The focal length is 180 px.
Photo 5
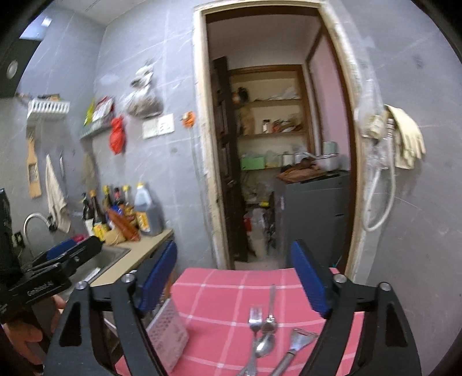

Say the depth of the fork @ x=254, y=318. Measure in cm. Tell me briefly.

Close to 30.9 cm.

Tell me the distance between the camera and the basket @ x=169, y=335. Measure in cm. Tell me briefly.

20.7 cm or so.

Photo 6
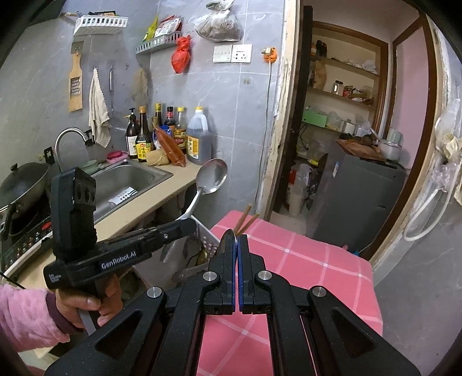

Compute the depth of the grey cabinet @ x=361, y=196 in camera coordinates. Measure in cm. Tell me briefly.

Somewhere near 90.3 cm.

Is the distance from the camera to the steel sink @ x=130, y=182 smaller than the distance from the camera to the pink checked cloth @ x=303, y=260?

no

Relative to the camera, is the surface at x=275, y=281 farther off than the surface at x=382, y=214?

no

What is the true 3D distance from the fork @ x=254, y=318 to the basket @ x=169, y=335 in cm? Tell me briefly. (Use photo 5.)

About 18.3 cm, straight-line.

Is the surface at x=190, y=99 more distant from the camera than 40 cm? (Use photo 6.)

yes

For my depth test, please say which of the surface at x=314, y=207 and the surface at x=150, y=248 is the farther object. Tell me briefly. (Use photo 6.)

Looks like the surface at x=314, y=207.

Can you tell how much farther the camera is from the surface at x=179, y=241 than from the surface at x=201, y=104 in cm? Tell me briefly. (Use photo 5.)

Just about 16.1 cm.

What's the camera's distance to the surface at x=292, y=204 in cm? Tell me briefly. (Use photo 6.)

Around 169.4 cm.

